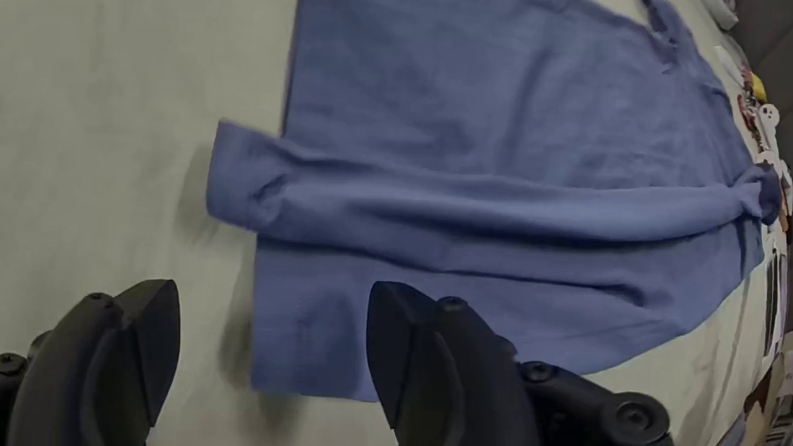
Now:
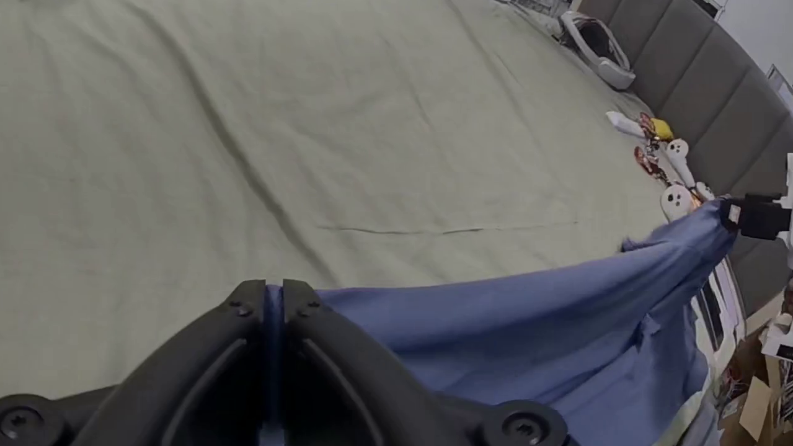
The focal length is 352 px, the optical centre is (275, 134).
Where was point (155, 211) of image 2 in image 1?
[213, 40]
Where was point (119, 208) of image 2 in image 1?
[162, 38]
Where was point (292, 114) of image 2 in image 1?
out of view
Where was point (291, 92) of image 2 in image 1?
out of view
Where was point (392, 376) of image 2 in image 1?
on the gripper
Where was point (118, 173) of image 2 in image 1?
out of view
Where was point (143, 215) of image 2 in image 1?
[196, 46]
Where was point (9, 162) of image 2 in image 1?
[24, 0]
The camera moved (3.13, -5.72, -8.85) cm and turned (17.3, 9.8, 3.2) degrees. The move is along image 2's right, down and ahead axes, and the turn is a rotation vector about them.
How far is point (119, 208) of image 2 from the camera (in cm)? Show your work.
In image 1: (162, 38)
Lens distortion: too large to triangulate
Estimated depth ~ 28.0 cm
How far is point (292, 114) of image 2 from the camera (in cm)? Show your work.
In image 1: out of view, so can't triangulate
Estimated depth ~ 39.6 cm
